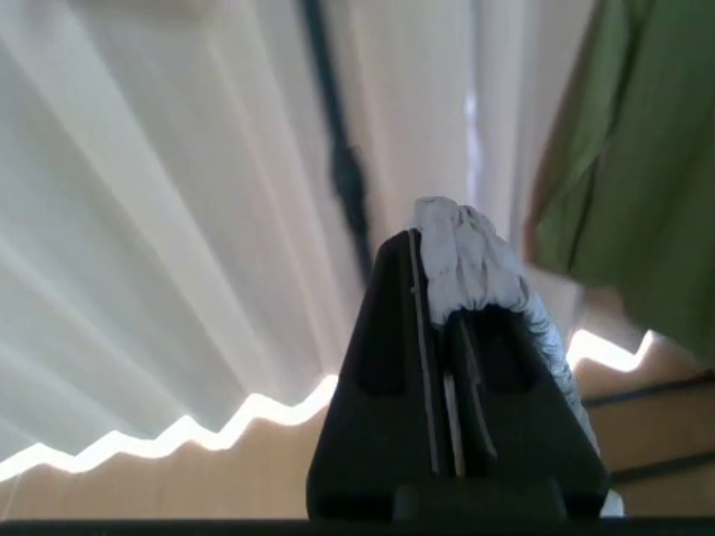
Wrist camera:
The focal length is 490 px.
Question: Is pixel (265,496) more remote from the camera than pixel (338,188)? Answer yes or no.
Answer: Yes.

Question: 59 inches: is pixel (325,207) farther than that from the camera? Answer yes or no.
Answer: No.

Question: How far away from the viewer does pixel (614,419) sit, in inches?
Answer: 41.0 inches.

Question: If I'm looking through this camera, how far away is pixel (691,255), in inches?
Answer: 24.8 inches.

